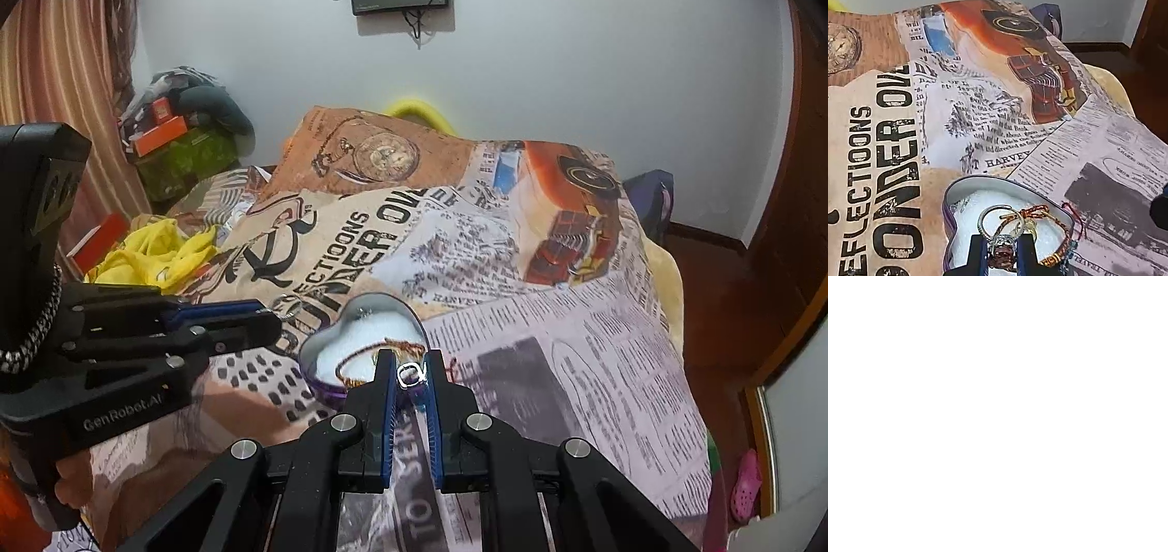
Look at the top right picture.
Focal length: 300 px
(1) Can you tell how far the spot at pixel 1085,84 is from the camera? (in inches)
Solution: Roughly 18.4 inches
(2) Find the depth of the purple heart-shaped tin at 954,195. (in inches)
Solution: Roughly 9.0 inches
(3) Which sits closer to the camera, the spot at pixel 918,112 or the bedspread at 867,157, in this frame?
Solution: The bedspread at 867,157
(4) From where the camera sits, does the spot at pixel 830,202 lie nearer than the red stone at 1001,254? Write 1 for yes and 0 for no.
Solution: 0
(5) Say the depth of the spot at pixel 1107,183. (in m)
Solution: Roughly 0.283 meters
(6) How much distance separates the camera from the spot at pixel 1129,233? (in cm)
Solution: Roughly 23.9 centimeters
